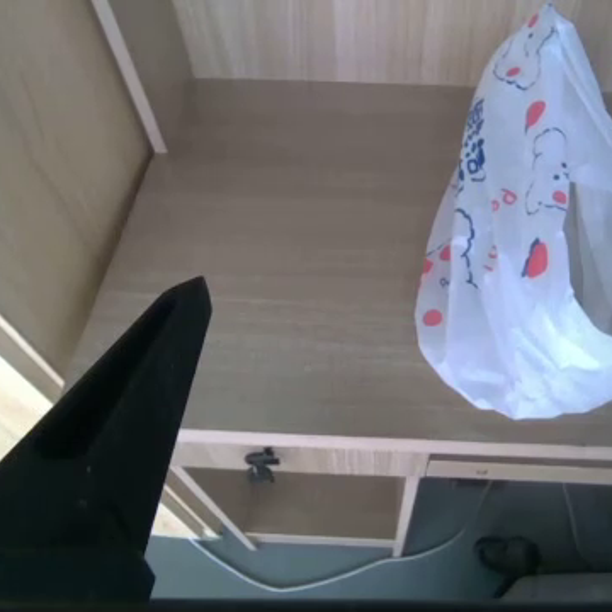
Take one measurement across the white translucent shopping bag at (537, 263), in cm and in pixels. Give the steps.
True size: about 27.4 cm
Endpoints: (464, 127), (611, 399)
Size in pixels = sqrt((611 - 464)^2 + (399 - 127)^2) = 309 px
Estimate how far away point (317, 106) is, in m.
0.698
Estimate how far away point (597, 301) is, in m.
0.526
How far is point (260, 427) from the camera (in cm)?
46.2
